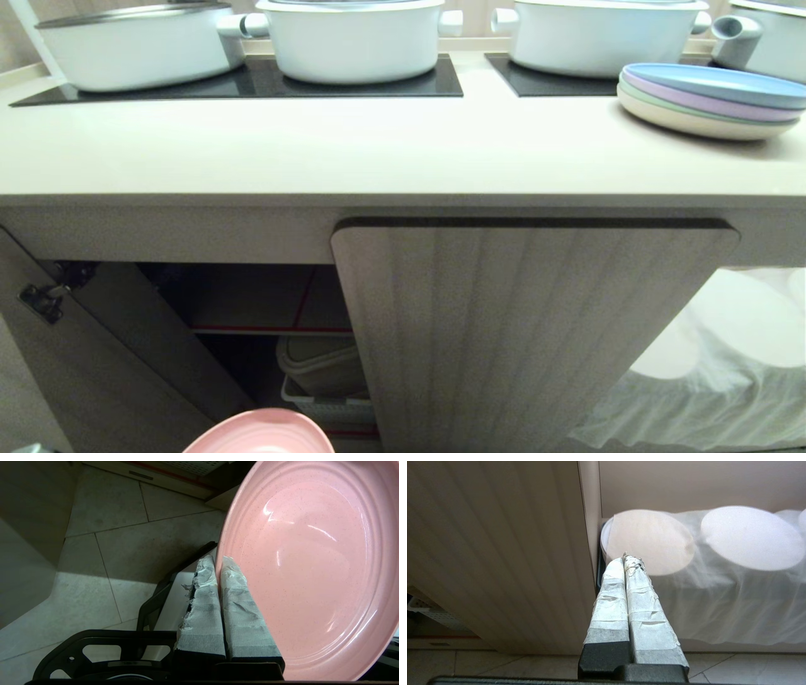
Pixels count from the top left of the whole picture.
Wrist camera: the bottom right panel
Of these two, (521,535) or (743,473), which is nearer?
(521,535)

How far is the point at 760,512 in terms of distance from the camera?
0.571 metres

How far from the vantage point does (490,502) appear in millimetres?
270

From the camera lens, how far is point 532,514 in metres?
0.289

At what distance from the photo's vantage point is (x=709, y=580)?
461 millimetres

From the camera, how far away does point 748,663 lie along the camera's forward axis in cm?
76.0

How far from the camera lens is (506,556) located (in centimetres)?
36.4

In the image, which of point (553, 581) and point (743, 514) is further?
point (743, 514)

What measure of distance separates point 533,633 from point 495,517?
17.27 inches

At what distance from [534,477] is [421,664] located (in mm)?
1004

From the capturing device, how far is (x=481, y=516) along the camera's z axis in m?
0.289

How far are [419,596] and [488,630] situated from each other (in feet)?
0.889

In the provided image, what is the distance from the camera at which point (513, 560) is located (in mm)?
377

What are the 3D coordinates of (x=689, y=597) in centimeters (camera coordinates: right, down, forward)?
(19.3, 5.7, 46.9)

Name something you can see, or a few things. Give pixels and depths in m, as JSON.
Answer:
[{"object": "closed fluted door", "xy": [500, 553], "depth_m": 0.358}]

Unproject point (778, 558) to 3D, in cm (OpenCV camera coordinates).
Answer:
(39.4, -3.3, 45.7)

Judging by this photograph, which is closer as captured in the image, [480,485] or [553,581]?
[480,485]

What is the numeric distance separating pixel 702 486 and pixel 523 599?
60.8 cm
